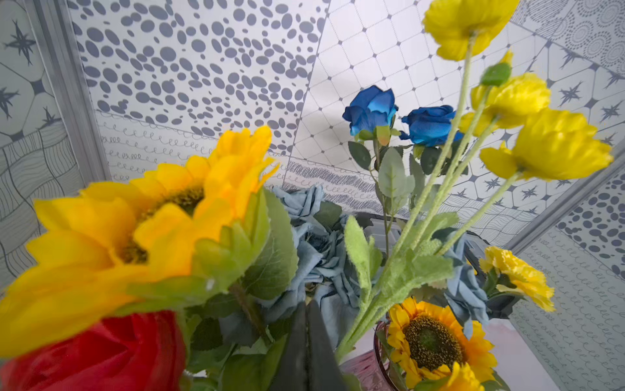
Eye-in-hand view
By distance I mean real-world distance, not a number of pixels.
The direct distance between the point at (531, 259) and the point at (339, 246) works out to 86.8 centimetres.
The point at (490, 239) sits 73.4 centimetres from the camera.
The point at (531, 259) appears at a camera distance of 70.5 centimetres.
